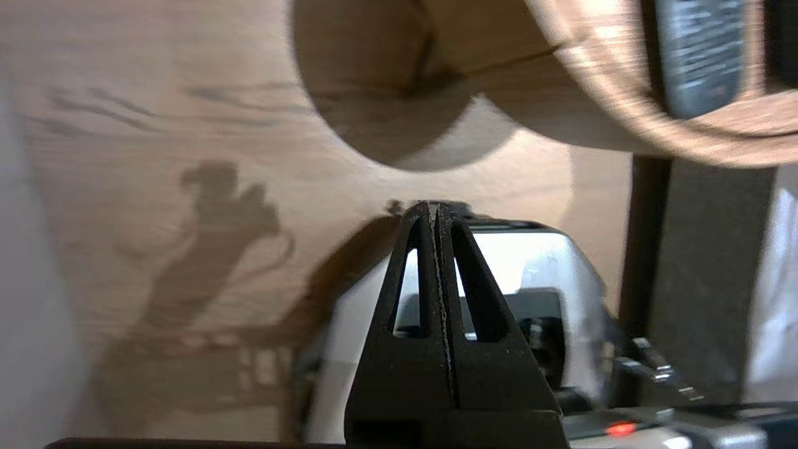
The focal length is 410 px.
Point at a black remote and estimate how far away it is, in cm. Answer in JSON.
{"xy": [694, 27], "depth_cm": 21.9}
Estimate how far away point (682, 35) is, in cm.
21.9
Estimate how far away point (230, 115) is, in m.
0.727
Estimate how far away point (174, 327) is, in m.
0.800
